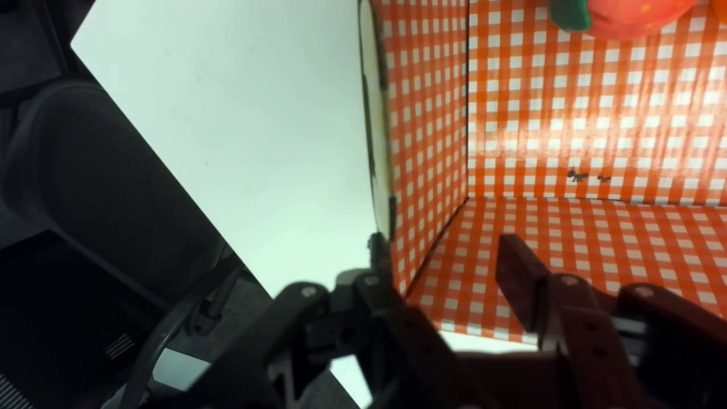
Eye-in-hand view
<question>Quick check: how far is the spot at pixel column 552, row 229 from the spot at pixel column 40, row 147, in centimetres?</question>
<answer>117.2 cm or so.</answer>
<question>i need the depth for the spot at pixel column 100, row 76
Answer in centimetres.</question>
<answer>32.2 cm, roughly.</answer>
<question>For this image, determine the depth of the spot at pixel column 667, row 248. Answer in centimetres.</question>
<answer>21.1 cm or so.</answer>
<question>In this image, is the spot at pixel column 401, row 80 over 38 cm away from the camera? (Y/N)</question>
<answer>N</answer>
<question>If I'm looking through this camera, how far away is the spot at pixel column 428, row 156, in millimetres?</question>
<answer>190 mm, roughly.</answer>
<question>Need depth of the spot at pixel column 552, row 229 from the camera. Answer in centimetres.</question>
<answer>The spot at pixel column 552, row 229 sits about 23.0 cm away.</answer>
